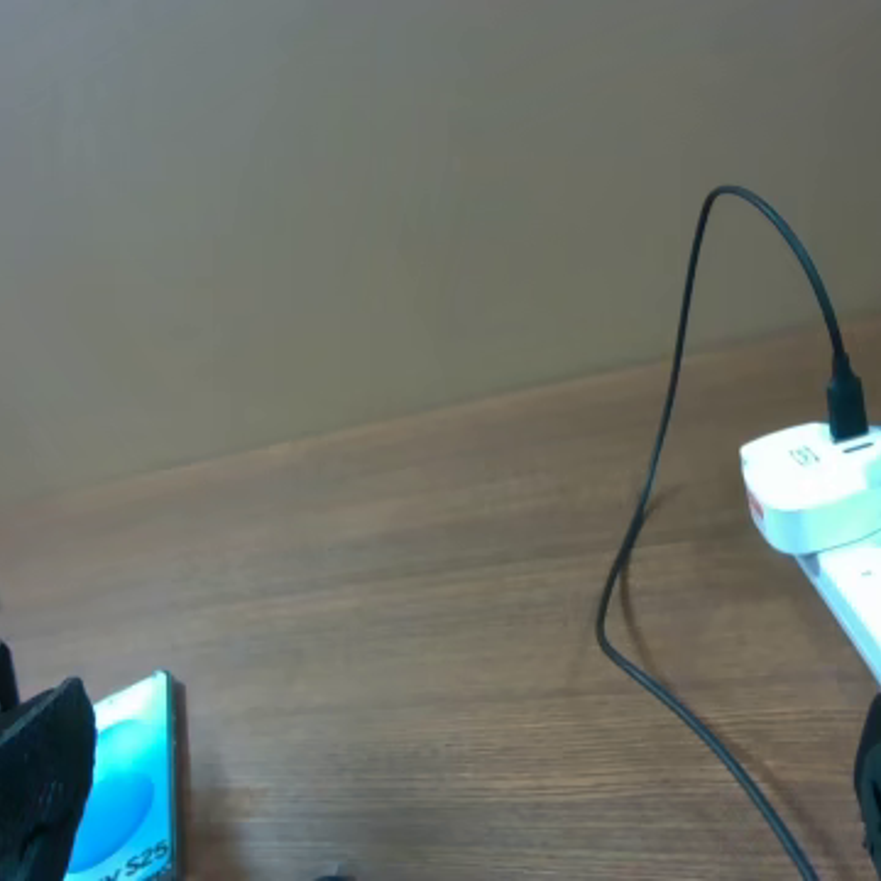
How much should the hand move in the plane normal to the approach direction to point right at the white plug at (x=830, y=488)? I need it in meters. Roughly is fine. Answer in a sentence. The sideways and vertical offset from the gripper's axis to the white plug at (x=830, y=488) is 0.14 m right and 0.08 m down.
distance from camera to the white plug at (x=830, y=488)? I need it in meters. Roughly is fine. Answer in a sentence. The range from the camera to the white plug at (x=830, y=488) is 0.32 m.
